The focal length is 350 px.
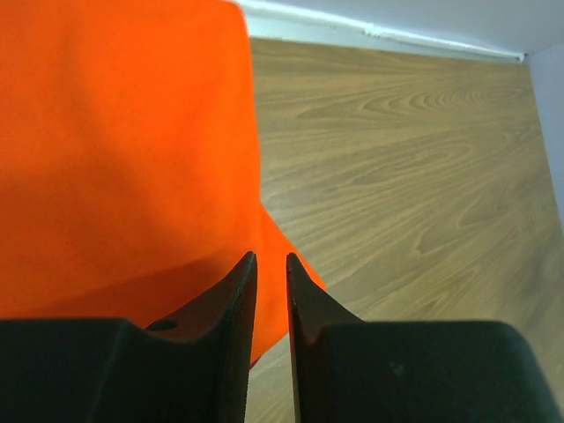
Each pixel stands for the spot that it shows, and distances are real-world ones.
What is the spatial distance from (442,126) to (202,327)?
19.13 inches

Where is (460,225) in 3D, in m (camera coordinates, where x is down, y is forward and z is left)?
(0.013, 0.473, -0.243)

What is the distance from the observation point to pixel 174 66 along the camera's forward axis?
18.0 centimetres

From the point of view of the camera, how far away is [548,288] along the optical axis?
2.182 feet

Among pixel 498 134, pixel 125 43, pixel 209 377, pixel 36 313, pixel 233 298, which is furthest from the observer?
pixel 498 134

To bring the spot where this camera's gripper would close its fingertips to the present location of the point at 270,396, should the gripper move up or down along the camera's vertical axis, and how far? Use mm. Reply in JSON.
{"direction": "down", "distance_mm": 121}

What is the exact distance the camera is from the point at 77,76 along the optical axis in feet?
0.520

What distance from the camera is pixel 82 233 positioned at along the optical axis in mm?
158

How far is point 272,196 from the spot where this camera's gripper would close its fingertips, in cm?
13.9

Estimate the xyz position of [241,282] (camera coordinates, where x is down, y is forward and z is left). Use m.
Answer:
(0.020, 0.106, 0.013)

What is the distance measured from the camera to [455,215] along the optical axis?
468 mm

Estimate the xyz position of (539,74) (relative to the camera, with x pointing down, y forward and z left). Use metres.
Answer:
(-0.310, 0.749, -0.561)

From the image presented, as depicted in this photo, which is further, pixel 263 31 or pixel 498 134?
pixel 498 134

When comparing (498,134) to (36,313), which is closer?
(36,313)

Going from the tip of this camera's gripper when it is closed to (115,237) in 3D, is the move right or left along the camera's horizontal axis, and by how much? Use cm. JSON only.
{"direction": "left", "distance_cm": 7.4}

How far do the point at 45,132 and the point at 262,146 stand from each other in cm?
15.9

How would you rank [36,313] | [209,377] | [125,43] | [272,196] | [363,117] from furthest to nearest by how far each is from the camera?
[363,117], [272,196], [125,43], [36,313], [209,377]

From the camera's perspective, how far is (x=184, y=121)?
0.183 metres

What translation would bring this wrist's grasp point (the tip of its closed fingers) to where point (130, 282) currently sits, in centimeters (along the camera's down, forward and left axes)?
(1.4, 1.8, 6.8)

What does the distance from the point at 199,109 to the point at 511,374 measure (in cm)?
18.5

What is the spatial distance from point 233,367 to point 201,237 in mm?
110

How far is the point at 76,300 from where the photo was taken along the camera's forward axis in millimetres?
155

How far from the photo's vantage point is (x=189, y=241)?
182mm

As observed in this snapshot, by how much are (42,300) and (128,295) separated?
34 millimetres

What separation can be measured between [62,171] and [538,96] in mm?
931

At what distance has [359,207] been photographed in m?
0.348

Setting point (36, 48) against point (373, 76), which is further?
point (373, 76)
